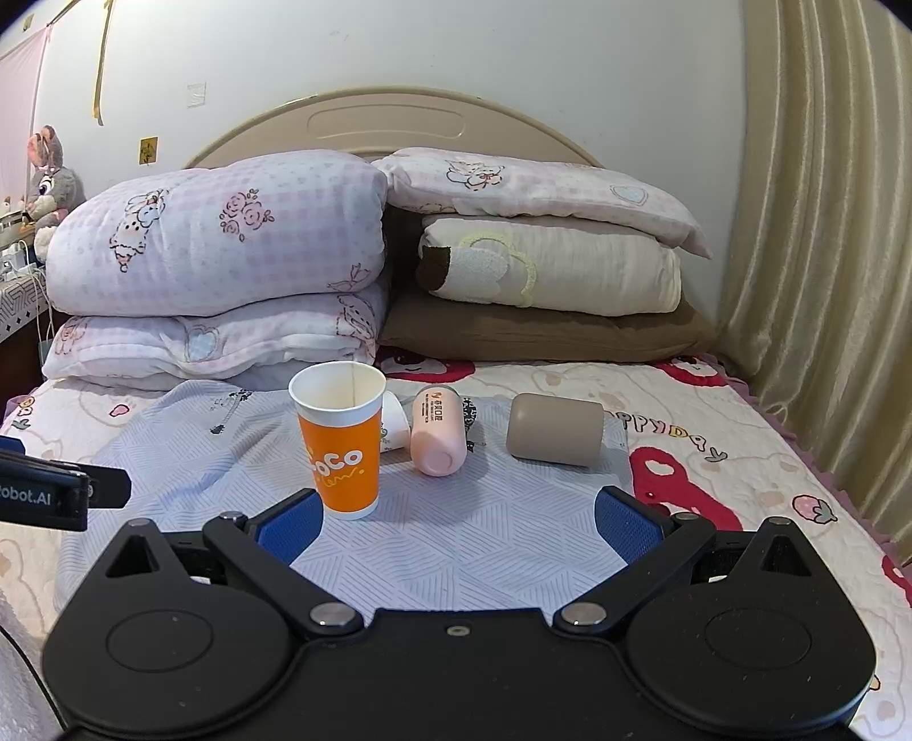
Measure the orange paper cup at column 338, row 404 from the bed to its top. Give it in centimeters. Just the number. 13.2
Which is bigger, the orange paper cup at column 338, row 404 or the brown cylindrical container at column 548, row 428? orange paper cup
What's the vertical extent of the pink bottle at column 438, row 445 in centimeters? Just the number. 6.2
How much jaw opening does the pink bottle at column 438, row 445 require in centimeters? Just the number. 5.7
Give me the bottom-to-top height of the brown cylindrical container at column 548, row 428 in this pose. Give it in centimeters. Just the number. 7.5
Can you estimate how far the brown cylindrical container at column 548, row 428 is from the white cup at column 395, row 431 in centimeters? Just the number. 16.7
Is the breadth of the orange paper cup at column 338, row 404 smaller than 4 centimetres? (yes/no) No.
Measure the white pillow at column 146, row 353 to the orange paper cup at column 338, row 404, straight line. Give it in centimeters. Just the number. 42.3
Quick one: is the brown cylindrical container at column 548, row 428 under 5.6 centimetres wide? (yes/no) No.
